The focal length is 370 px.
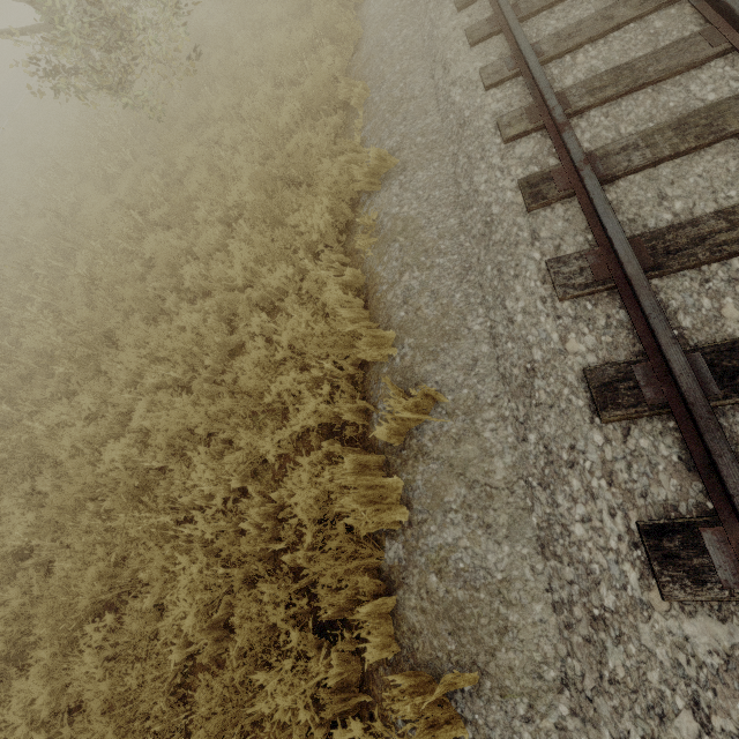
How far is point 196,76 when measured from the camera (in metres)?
9.48

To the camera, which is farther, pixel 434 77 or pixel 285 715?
pixel 434 77

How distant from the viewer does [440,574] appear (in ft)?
8.95

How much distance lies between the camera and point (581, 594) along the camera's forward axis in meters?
2.28

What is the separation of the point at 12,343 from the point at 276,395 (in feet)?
23.4

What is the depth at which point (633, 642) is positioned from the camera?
2068 mm

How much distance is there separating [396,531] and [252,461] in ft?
6.33

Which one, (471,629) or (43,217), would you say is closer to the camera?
(471,629)

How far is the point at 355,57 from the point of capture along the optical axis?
6938 millimetres

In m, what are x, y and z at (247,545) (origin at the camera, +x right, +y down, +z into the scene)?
(-1.19, 1.72, 3.61)

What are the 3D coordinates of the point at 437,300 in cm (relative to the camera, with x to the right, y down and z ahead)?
(67, -69, 369)

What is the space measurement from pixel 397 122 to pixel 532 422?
179 inches

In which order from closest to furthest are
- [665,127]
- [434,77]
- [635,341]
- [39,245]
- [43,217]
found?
[635,341] → [665,127] → [434,77] → [39,245] → [43,217]

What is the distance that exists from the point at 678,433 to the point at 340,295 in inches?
135

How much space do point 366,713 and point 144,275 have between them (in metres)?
7.55

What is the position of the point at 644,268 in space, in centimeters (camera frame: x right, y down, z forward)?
(208, -76, 279)

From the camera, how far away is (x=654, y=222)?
9.71 ft

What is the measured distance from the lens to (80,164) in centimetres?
1048

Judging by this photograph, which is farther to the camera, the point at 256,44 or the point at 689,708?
the point at 256,44

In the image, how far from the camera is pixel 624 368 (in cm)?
258

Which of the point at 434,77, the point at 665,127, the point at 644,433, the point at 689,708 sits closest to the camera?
the point at 689,708

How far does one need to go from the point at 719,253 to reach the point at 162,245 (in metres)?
7.82

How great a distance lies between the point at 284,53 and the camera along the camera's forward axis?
24.9 feet
